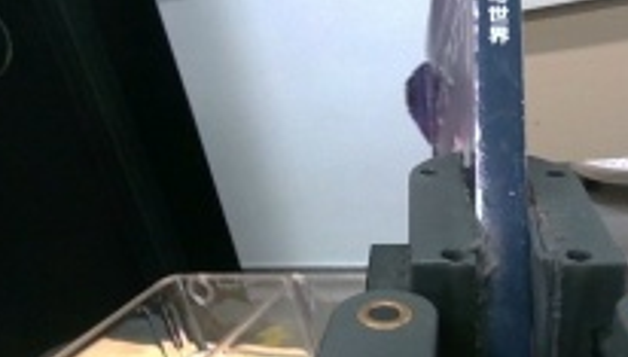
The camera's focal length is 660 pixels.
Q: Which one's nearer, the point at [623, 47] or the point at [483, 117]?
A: That's the point at [483, 117].
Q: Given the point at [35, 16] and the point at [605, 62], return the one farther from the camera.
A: The point at [35, 16], I'd say.
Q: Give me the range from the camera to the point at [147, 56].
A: Roughly 1.63 m.
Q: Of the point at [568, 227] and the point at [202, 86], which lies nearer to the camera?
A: the point at [568, 227]
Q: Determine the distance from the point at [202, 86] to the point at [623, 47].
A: Approximately 1.05 m.
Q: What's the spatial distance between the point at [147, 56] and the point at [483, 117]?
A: roughly 1.62 m
